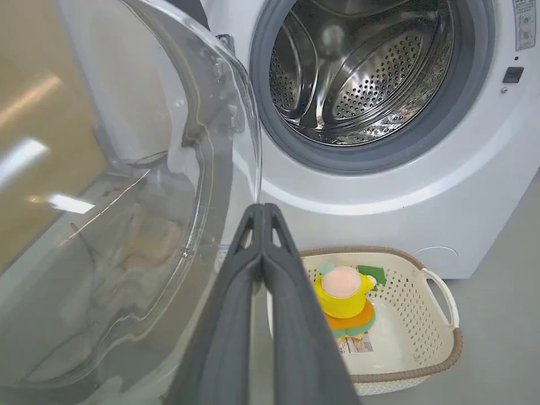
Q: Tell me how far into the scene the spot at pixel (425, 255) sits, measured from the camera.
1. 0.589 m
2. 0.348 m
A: 1.
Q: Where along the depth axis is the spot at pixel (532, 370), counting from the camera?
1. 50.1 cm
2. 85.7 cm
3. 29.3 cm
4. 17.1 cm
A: 1.
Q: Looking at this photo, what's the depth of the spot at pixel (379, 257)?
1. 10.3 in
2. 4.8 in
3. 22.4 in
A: 3.
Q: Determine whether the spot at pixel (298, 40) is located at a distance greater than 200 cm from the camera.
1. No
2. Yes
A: 1.
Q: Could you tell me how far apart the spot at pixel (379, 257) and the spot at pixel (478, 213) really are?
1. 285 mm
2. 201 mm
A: 2.
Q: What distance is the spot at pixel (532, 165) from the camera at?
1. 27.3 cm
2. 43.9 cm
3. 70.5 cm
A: 2.
